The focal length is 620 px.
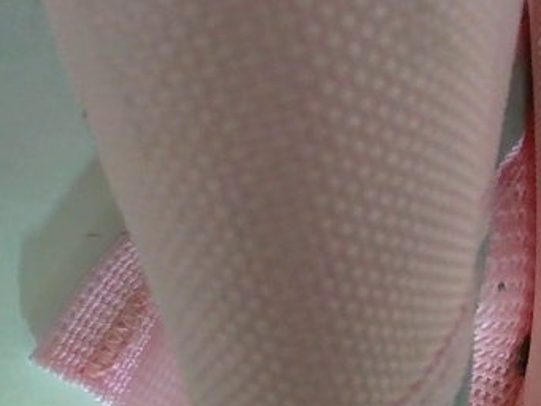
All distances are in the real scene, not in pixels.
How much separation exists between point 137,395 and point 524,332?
6.6 cm

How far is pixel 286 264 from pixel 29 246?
0.069 metres

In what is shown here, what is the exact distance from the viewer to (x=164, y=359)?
4.09 inches

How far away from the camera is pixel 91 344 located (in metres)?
0.102

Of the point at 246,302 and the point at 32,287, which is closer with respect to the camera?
the point at 246,302

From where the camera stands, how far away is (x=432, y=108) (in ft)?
0.148

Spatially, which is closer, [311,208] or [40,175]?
[311,208]

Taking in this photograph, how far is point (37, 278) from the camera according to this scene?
0.102 meters

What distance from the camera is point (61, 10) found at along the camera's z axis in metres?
0.045

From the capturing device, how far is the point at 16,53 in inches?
3.81

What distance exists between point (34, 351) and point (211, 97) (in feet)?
0.249

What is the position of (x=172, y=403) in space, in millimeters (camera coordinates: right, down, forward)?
(-17, 34, 106)

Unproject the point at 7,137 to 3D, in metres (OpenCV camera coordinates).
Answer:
(-0.039, -0.010, 0.098)

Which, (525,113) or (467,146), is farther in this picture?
(525,113)

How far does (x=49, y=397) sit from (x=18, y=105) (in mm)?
47

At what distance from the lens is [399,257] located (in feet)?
0.152

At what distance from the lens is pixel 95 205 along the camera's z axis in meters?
0.107

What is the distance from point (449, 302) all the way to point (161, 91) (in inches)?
1.11

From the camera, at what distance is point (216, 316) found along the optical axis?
0.152ft

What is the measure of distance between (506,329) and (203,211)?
7.4cm

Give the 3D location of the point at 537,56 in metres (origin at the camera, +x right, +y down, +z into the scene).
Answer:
(0.038, -0.021, 0.085)
